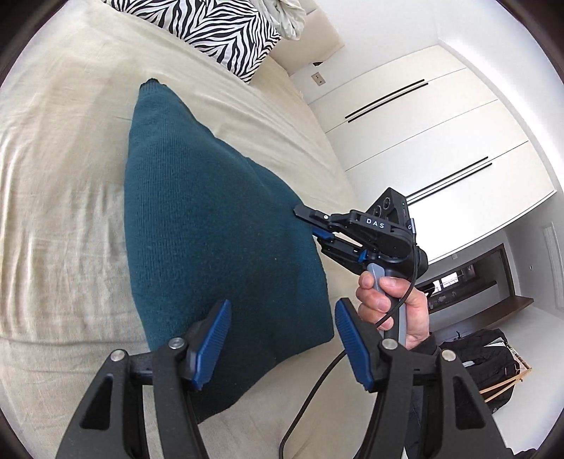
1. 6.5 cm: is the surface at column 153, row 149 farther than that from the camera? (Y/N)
Y
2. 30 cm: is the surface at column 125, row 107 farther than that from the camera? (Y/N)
N
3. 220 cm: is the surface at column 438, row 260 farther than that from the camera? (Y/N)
N
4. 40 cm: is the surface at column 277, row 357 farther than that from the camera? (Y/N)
N
